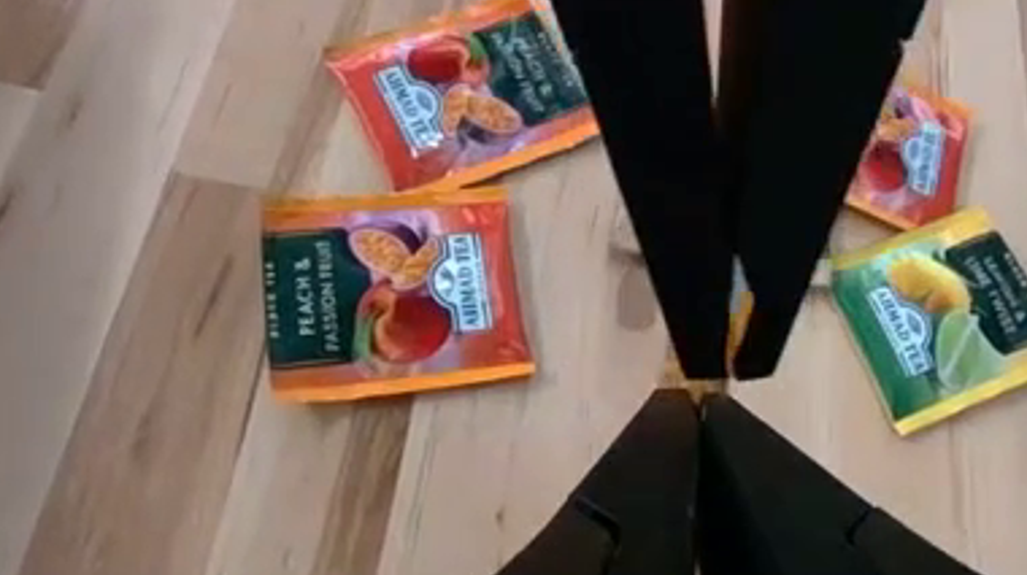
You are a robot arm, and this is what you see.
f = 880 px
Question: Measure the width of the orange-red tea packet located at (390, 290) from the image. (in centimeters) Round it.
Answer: 7 centimetres

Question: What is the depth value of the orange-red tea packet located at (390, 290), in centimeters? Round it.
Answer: 26 centimetres

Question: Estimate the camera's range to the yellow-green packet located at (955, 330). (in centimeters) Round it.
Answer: 30 centimetres

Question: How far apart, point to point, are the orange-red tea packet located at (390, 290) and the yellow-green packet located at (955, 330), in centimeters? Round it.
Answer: 19 centimetres

